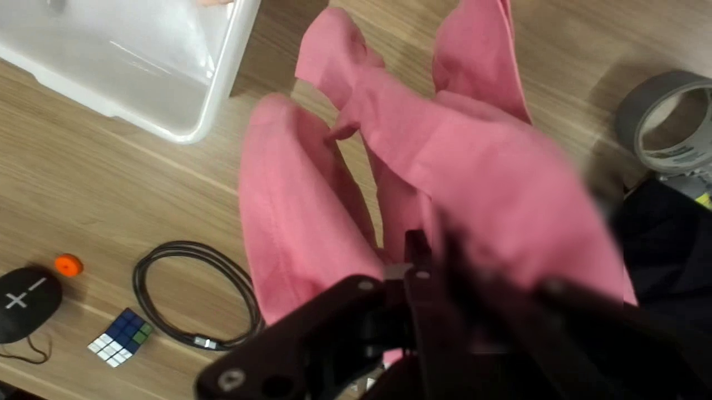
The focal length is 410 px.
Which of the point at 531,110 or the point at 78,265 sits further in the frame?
the point at 78,265

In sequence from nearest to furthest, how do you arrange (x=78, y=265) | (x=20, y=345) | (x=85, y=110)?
(x=85, y=110), (x=78, y=265), (x=20, y=345)

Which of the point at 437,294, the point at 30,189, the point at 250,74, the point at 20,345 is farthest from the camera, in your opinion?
the point at 20,345

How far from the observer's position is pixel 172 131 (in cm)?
40.2

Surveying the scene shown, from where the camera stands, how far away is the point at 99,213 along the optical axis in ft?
2.040

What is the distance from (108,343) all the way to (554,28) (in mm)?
812

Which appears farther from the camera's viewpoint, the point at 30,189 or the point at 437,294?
the point at 30,189

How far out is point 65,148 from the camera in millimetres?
573

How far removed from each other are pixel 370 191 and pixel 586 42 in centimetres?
27.7

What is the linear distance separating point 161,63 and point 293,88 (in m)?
0.162

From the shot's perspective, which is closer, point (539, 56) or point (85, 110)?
point (539, 56)

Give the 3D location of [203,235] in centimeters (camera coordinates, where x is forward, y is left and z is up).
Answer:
(60.6, 22.7, -5.1)

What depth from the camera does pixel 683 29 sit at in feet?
1.245

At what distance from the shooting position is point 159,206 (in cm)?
59.6

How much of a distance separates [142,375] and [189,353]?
15.1 cm

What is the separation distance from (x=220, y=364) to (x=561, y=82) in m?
0.438

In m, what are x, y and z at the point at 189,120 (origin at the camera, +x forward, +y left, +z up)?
(0.420, 0.172, 0.083)

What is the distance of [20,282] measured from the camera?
664mm

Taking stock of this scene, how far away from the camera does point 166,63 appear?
1.592 feet

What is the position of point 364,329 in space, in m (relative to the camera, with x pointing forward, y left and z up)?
(0.118, -0.002, -0.037)

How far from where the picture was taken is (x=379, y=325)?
12.1cm

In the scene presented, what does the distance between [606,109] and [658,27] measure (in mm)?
83

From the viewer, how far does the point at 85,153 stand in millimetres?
572
